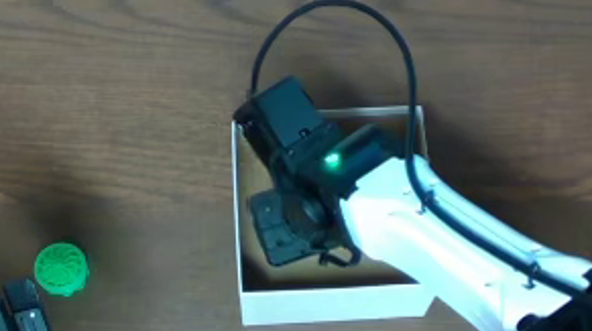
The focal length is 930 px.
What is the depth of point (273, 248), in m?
0.817
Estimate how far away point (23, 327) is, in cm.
64.3
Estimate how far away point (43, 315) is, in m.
0.641
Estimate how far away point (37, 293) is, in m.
0.641
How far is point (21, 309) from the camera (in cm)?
64.5
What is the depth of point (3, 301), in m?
0.621
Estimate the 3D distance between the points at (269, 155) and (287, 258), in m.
0.122
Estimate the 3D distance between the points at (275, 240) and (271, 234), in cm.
0.6
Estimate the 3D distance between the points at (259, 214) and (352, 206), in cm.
21.2
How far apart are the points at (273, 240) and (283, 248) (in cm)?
1.1
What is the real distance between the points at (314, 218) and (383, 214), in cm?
6.6
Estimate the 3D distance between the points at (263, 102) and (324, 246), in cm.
17.1
